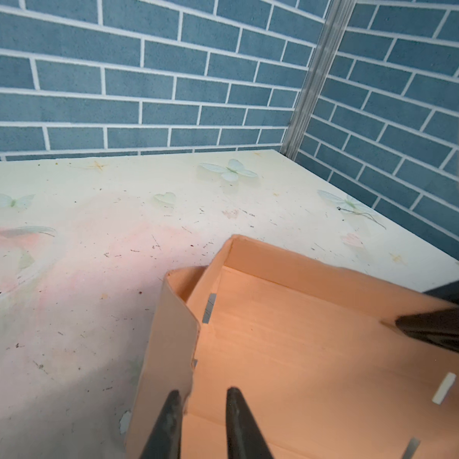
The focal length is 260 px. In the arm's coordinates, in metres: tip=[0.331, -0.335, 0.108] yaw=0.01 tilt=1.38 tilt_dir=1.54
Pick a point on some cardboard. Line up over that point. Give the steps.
Cardboard: pixel (338, 383)
Spot straight below the gripper: below the image
Error right in the image ~ 0.093 m
Error up in the image ~ 0.033 m
Image right, in the arm's axes = (cos(yaw), sin(yaw)) = (cos(0.01), sin(0.01)) = (1.000, 0.010)
Image up, in the arm's axes = (-sin(yaw), cos(yaw)) = (-0.010, 1.000)
Move = error right * image right + error up * image up = 0.093 * (1.000, 0.010) + 0.033 * (-0.010, 1.000) = (0.093, 0.034) m
New position = tip + move = (0.331, -0.335) + (0.093, 0.034) = (0.424, -0.301) m
Length of the move = sqrt(0.093**2 + 0.034**2) = 0.099 m
Lined up already (within 0.02 m)? 0.099 >= 0.02, so no
